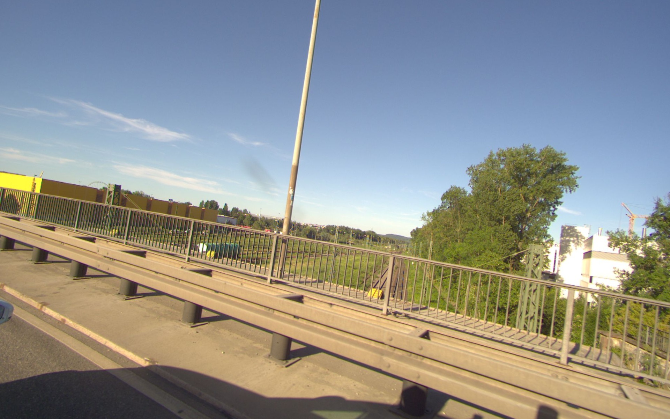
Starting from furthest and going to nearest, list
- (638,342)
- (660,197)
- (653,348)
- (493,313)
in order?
(493,313) → (660,197) → (638,342) → (653,348)

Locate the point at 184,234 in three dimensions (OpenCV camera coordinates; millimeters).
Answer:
(-3654, 347, 8252)

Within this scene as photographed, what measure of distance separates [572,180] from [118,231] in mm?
89069

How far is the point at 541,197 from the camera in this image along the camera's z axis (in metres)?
79.8

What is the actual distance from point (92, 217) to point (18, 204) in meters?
4.49

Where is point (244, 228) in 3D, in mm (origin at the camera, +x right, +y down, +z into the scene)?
(-1945, 198, 7303)

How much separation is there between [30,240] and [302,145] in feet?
15.9

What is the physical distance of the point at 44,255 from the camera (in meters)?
5.92

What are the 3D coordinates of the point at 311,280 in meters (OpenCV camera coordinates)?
(-4.84, 11.49, 67.18)

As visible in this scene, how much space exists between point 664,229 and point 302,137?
3248 centimetres

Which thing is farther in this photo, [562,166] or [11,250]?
[562,166]

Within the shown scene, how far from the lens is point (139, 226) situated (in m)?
9.13

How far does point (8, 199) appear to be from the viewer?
487 inches

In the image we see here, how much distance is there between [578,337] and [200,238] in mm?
48230

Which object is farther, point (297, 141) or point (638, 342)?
point (638, 342)

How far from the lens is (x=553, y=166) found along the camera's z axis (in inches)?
3046

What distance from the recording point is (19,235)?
18.2 ft

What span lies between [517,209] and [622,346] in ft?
200

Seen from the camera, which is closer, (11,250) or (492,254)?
(11,250)

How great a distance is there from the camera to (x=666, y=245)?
2508 cm

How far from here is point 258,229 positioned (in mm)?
7108

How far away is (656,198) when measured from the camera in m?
27.0

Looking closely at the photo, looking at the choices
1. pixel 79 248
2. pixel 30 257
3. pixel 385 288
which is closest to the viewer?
pixel 79 248
